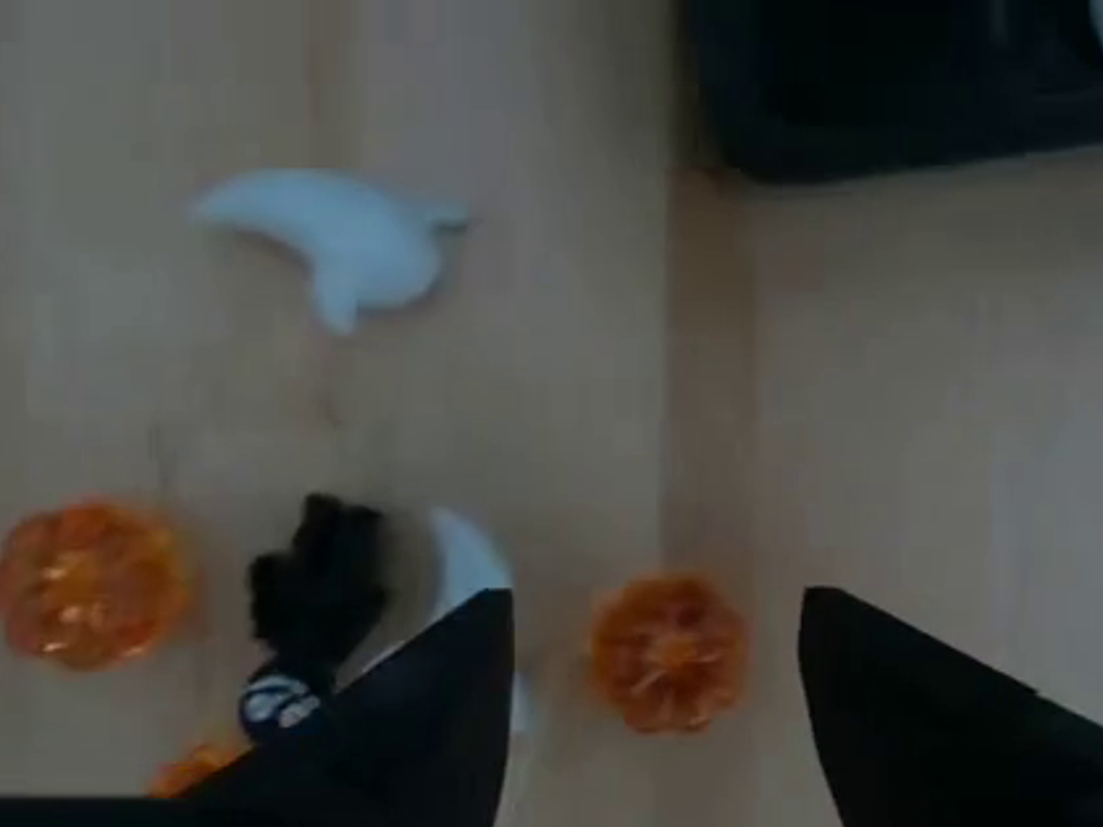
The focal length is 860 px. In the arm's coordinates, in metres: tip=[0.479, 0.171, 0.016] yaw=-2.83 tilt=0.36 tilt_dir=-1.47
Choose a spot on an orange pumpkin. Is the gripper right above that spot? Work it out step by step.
Orange pumpkin: pixel (668, 652)
Where the gripper would land: (637, 602)
Error right in the picture: about 0.004 m
Error up in the picture: about -0.008 m
Picture right, in the arm's axes = (cos(yaw), sin(yaw)) = (cos(-2.83), sin(-2.83)) = (-0.952, -0.307)
Picture up, in the arm's axes = (-sin(yaw), cos(yaw)) = (0.307, -0.952)
Move = error right * picture right + error up * picture up = 0.004 * (-0.952, -0.307) + (-0.008) * (0.307, -0.952) = (-0.006, 0.006) m
Goal = tip + move = (0.479, 0.171) + (-0.006, 0.006) = (0.473, 0.177) m
Distance to move = sqrt((-0.006)^2 + 0.006^2) = 0.008 m
Lined up (within 0.02 m)? 0.008 < 0.02, so yes
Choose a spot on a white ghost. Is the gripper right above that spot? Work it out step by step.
White ghost: pixel (337, 237)
Where the gripper would land: (637, 602)
Error right in the picture: about -0.044 m
Error up in the picture: about 0.052 m
Picture right, in the arm's axes = (cos(yaw), sin(yaw)) = (cos(-2.83), sin(-2.83)) = (-0.952, -0.307)
Picture up, in the arm's axes = (-sin(yaw), cos(yaw)) = (0.307, -0.952)
Move = error right * picture right + error up * picture up = -0.044 * (-0.952, -0.307) + 0.052 * (0.307, -0.952) = (0.058, -0.036) m
Goal = tip + move = (0.479, 0.171) + (0.058, -0.036) = (0.537, 0.135) m
Distance to move = sqrt(0.058^2 + (-0.036)^2) = 0.068 m
Lined up (within 0.02 m)? 0.068 >= 0.02, so no
